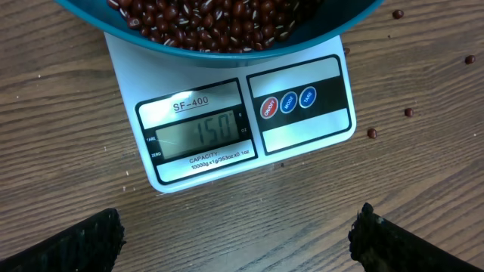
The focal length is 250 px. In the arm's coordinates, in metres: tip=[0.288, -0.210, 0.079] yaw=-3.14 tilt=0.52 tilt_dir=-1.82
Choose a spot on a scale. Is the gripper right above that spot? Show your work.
Scale: pixel (222, 121)
Going straight down, the gripper lands at: (224, 187)
Error right in the image ~ -0.003 m
Error up in the image ~ 0.047 m
Image right, in the arm's axes = (cos(yaw), sin(yaw)) = (cos(-3.14), sin(-3.14)) = (-1.000, -0.002)
Image up, in the arm's axes = (-sin(yaw), cos(yaw)) = (0.002, -1.000)
Move = error right * image right + error up * image up = -0.003 * (-1.000, -0.002) + 0.047 * (0.002, -1.000) = (0.003, -0.047) m
Goal = tip + move = (0.288, -0.210) + (0.003, -0.047) = (0.291, -0.257) m
Length of the move = sqrt(0.003**2 + (-0.047)**2) = 0.047 m
Lined up (within 0.02 m)? 0.047 >= 0.02, so no
